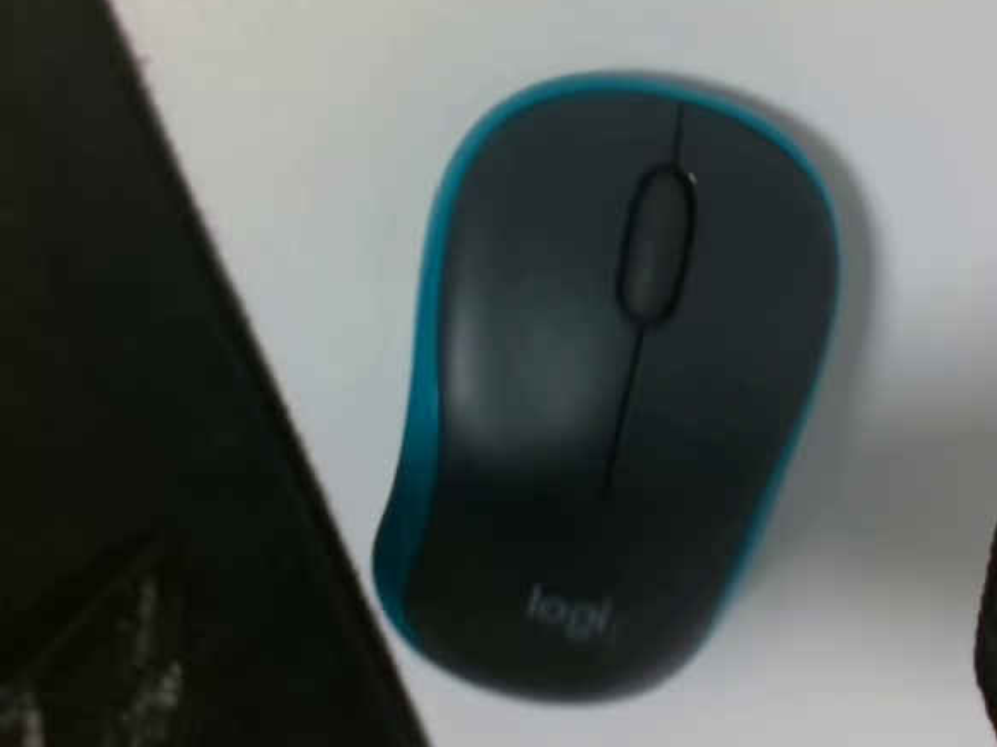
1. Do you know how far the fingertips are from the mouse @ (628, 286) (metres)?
0.040 m
